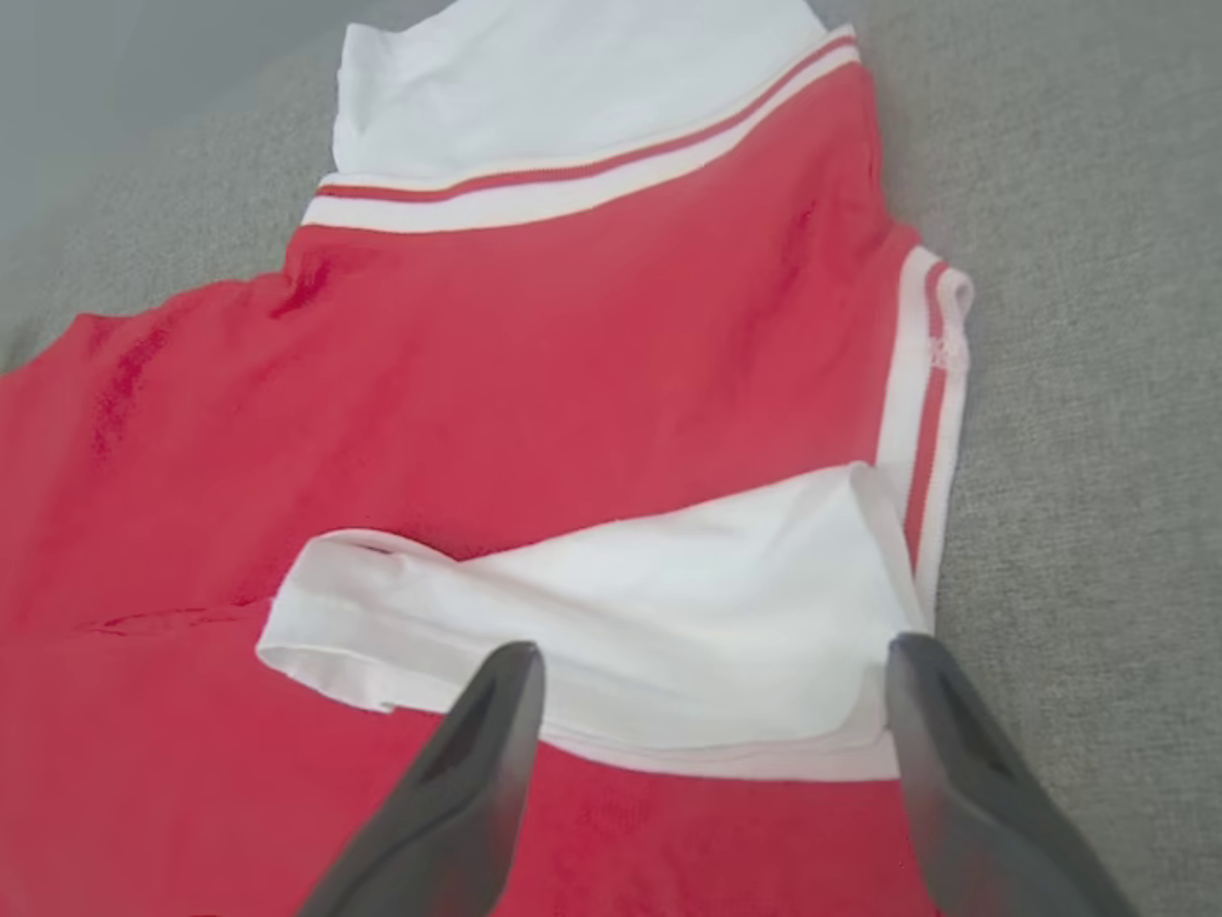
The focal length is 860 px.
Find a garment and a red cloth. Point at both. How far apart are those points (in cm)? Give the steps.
Garment: at (715, 614), depth ≈ 16.9 cm
Red cloth: at (475, 391), depth ≈ 21.8 cm
Gap in the image plane ≈ 7.9 cm
Depth gap = 21.8 - 16.9 = 4.9 cm
Distance = √(gap in the image plane² + depth gap²) = √(7.9² + 4.9²) = 9.3 cm
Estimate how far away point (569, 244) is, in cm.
21.3
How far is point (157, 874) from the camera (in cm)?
23.1
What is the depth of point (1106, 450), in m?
0.162
